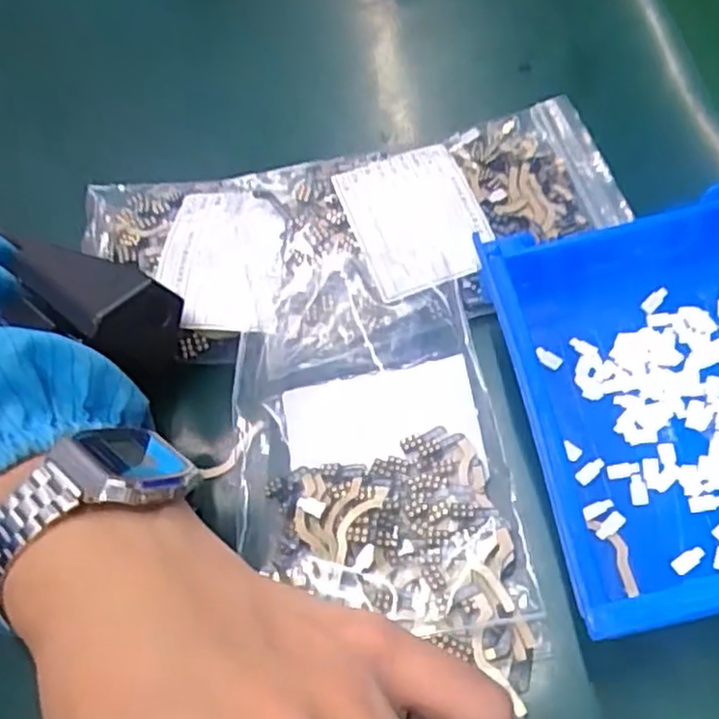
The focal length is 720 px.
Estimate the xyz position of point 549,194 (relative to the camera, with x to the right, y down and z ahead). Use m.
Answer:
(0.080, -0.068, 0.296)

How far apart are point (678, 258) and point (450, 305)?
84 millimetres

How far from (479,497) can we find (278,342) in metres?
0.100

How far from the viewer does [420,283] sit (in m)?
0.273

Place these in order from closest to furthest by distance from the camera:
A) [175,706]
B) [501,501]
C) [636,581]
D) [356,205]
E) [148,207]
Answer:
[175,706] < [636,581] < [501,501] < [356,205] < [148,207]

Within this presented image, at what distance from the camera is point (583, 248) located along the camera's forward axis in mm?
246

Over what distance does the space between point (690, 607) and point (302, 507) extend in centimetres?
13.0

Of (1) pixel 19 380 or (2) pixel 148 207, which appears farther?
(2) pixel 148 207

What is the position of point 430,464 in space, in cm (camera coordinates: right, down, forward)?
(2.6, 3.7, 25.0)

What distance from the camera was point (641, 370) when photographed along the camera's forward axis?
0.246 m

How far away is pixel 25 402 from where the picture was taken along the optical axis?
0.233m

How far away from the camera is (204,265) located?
0.994ft

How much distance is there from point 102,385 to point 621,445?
0.573 ft

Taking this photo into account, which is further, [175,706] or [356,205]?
[356,205]

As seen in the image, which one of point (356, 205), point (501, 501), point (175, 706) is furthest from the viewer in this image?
point (356, 205)

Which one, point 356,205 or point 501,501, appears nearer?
point 501,501

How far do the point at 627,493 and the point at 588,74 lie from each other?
0.225 metres

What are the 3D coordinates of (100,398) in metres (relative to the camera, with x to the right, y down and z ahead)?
(-0.084, 0.013, 0.247)

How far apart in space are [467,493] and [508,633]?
4.8 centimetres

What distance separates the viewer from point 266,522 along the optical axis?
9.90 inches

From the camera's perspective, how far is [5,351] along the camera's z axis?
0.758 feet

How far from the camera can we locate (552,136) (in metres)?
0.308

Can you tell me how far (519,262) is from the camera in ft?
0.812
